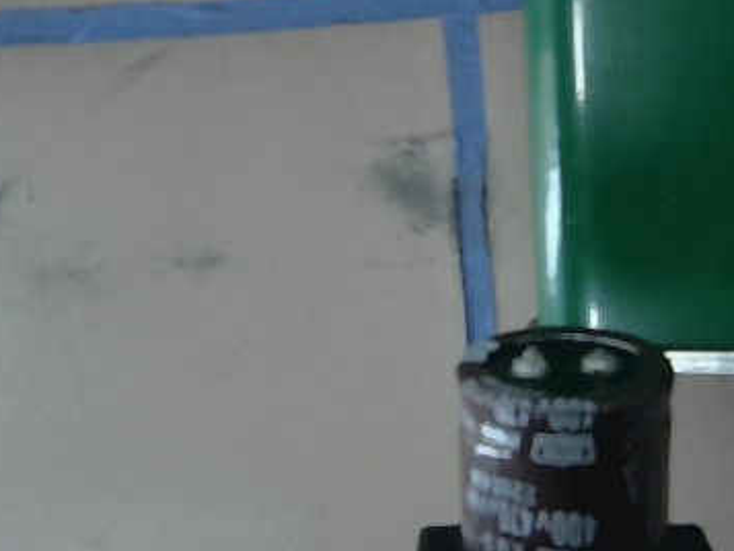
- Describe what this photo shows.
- A dark brown cylindrical capacitor with pale printing and two metal terminals on top is at the lower right, with black gripper parts on either side of it. Behind it is a beige surface with dark smudges and strips of blue tape. A shiny green object fills the upper right.
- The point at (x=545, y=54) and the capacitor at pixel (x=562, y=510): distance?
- 11.9cm.
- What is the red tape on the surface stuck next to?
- The tape is blue, not red; it runs near a green object.
